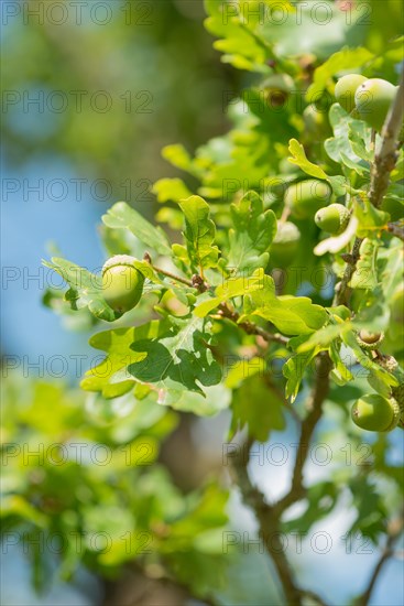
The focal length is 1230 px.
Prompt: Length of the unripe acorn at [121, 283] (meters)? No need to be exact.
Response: 0.02 meters

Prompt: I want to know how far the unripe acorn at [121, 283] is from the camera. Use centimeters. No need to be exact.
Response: 46 centimeters

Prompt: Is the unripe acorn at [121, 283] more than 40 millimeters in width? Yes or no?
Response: no

